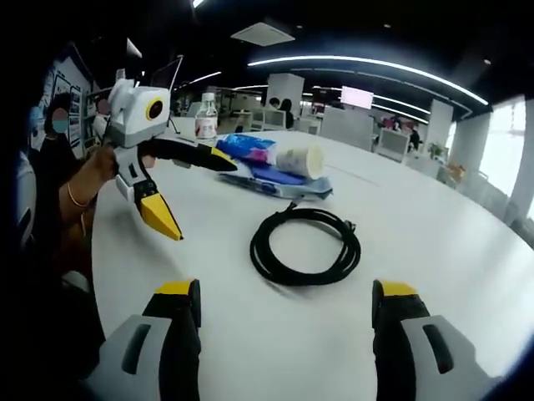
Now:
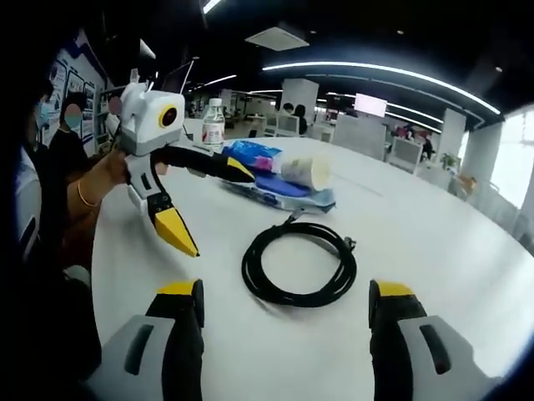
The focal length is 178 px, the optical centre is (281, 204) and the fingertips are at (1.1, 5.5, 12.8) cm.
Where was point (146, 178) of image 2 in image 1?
[133, 167]
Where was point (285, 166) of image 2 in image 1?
[280, 157]
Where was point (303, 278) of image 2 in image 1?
[311, 259]
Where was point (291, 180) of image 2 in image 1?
[286, 170]
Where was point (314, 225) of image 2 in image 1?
[316, 211]
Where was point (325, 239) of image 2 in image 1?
[327, 223]
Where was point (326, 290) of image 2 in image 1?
[334, 269]
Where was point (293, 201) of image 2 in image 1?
[291, 189]
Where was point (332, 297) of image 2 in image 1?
[341, 275]
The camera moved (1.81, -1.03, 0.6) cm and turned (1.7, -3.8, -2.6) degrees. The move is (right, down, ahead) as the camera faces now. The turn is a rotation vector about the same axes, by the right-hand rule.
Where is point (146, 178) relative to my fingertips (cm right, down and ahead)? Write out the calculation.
Match in image 1: (133, 167)
Lens distortion: too large to triangulate
Estimated depth ≈ 14.1 cm
Right of the camera ≈ -13.9 cm
Down from the camera ≈ -2.7 cm
From the fingertips = (right, down, depth) − fingertips = (-13.9, -2.7, 14.1) − (1.1, 5.5, 12.8) = (-15.0, -8.2, 1.3) cm
Between the fingers? no
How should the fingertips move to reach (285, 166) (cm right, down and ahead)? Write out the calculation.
Match in image 1: (280, 157)
Lens distortion: too large to triangulate
Estimated depth ≈ 35.5 cm
Right of the camera = (x − centre x) × depth / focal length = (285 − 281) × 35.5 / 178 = 0.8 cm
Down from the camera = (y − centre y) × depth / focal length = (166 − 204) × 35.5 / 178 = -7.6 cm
From the fingertips = (right, down, depth) − fingertips = (0.8, -7.6, 35.5) − (1.1, 5.5, 12.8) = (-0.3, -13.1, 22.7) cm
Between the fingers? no
